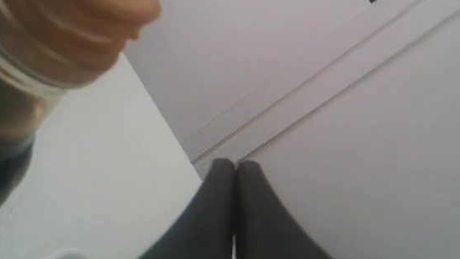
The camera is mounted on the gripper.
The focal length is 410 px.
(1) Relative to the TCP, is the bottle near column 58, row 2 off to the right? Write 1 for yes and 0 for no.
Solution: 0
